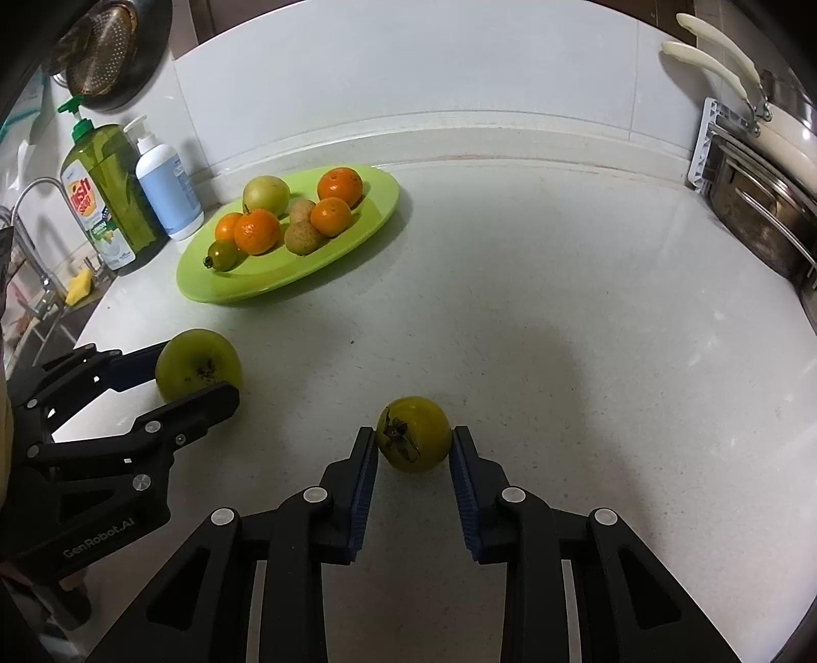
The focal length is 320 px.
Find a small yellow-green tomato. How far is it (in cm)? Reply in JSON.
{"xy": [415, 434], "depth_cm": 10.8}
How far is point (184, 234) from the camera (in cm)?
31.0
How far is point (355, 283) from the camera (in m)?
0.21
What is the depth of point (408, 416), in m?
0.11
